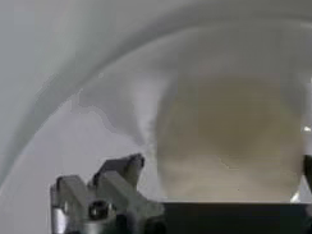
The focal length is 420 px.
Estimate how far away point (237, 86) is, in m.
0.231
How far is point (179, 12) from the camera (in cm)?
25.0
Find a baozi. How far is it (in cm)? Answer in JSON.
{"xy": [230, 128], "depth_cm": 23.4}
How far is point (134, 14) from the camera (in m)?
0.250
